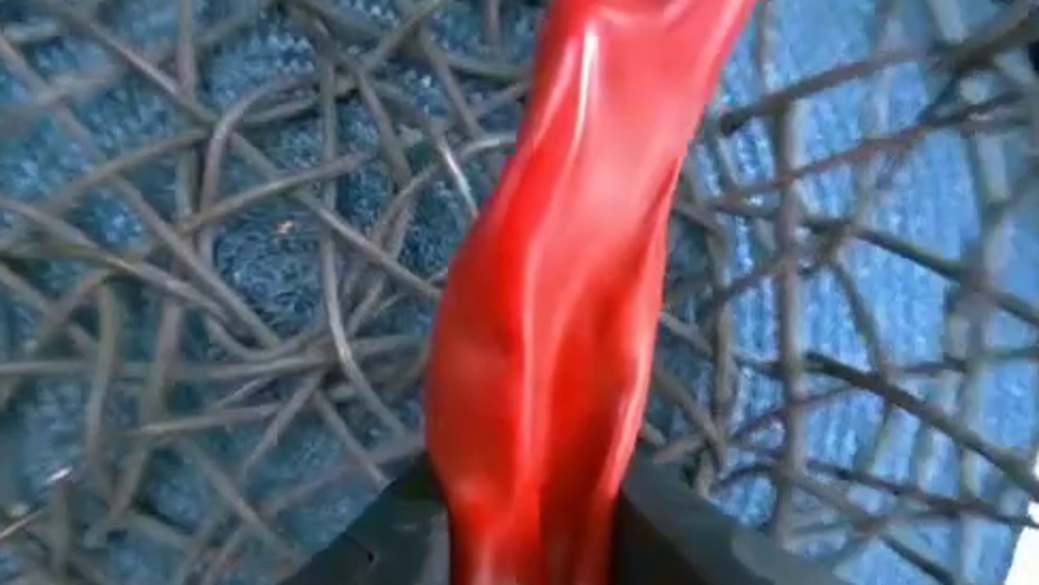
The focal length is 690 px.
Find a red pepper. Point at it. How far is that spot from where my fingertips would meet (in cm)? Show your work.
Where the fingertips would meet: at (528, 470), depth ≈ 10.9 cm
Red pepper: at (545, 329), depth ≈ 8.1 cm
Forward = object depth - fingertip depth = 8.1 - 10.9 = -2.8 cm
Right of the fingertips ≈ -0.1 cm
Down from the fingertips ≈ -2.1 cm
Straight-line distance = √(forward² + right² + down²) = √((-2.8)² + (-0.1)² + (-2.1)²) = 3.5 cm
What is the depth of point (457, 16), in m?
0.15
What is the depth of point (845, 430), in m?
0.17
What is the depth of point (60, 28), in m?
0.14
